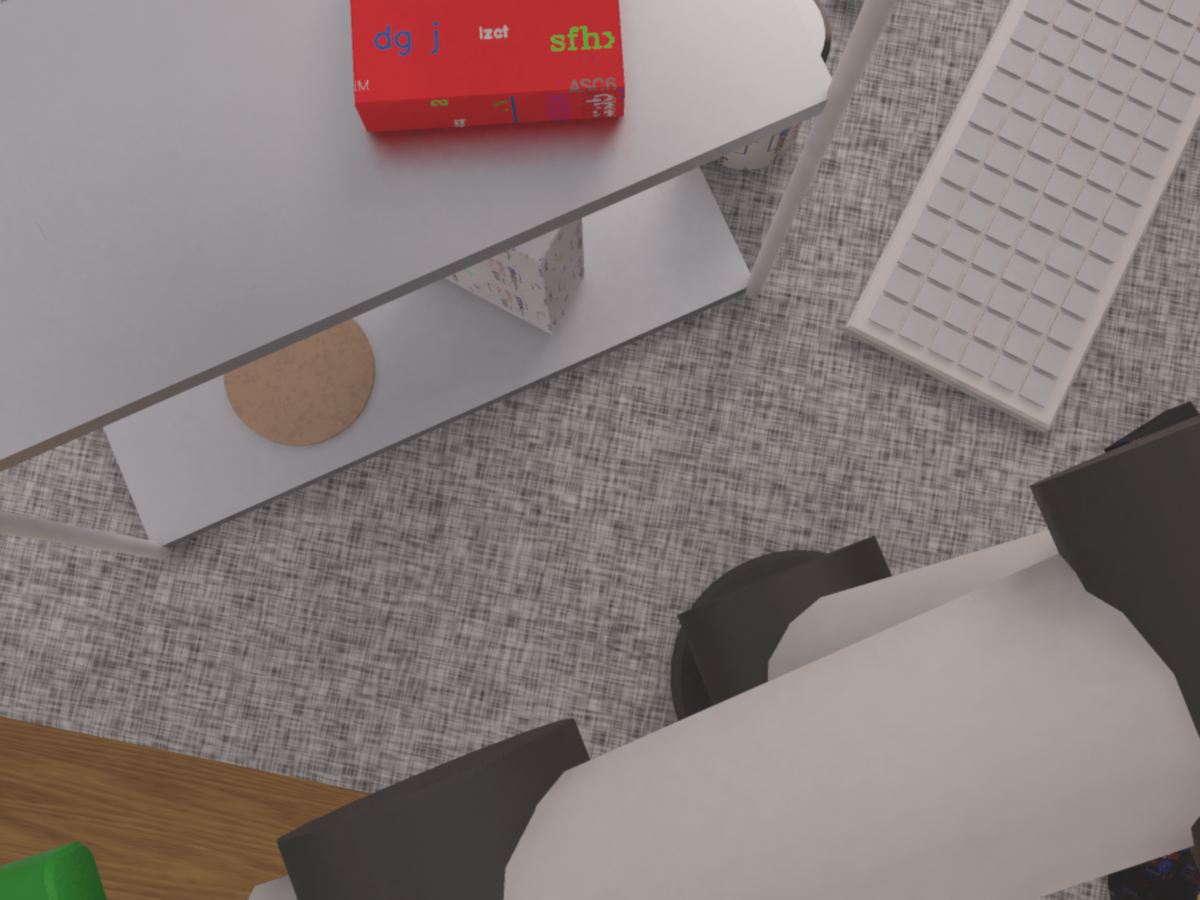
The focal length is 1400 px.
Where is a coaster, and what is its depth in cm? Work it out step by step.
Location: (306, 387)
Opposite edges: (242, 421), (374, 364)
Size in the image = √((374 − 242)² + (421 − 364)²) = 144 px
True size ≈ 8.1 cm
Distance from the camera = focal length × true size ÷ size in the image = 1400 × 8.1 ÷ 144 = 78.8 cm
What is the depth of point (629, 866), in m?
0.402
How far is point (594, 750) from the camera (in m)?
0.789
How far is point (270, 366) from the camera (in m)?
0.798
